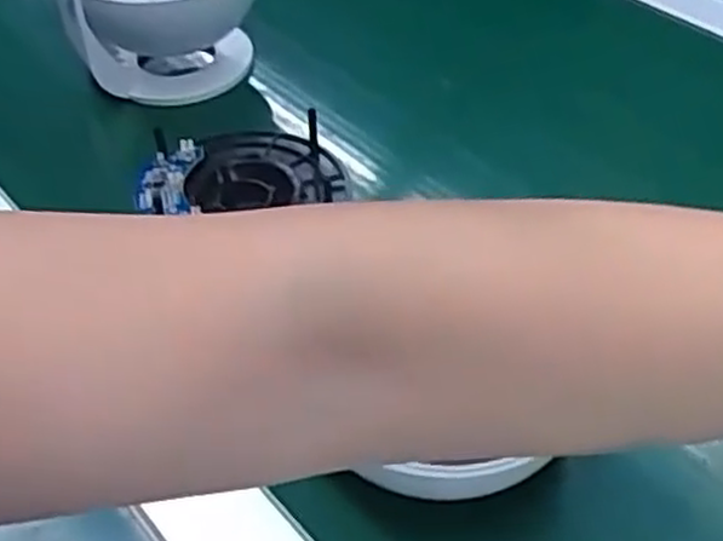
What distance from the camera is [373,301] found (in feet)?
0.650

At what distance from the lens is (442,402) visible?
0.207 m

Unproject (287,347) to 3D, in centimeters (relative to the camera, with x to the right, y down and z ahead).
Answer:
(-1.6, 1.7, 19.8)

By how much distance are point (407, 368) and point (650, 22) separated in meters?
0.466

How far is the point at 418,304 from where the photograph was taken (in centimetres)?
19.9

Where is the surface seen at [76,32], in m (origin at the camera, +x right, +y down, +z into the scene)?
(-0.158, -0.132, 0.499)

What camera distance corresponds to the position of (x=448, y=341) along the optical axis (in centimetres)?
20.1

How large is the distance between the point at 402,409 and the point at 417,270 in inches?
1.28

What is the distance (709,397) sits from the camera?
21.6 centimetres

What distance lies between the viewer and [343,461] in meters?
0.226

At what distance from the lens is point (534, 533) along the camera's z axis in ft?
1.276

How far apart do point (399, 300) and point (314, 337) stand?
0.78 inches

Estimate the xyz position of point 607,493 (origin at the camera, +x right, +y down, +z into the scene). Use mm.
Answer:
(100, 90, 377)

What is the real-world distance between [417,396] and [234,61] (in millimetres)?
400

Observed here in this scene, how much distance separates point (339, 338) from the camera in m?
0.199

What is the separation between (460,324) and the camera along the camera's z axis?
0.201 meters

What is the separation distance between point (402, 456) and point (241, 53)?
390 millimetres
